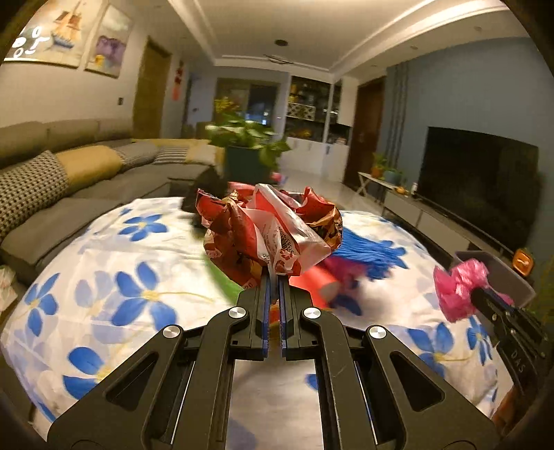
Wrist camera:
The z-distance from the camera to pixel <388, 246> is 37.4 centimeters.
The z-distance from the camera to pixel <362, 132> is 379.2 centimeters.
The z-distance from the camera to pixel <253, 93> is 443.7 centimeters.
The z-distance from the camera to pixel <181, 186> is 153.5 centimeters.
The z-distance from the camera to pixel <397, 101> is 248.6 centimeters.
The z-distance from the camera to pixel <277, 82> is 432.3 centimeters.
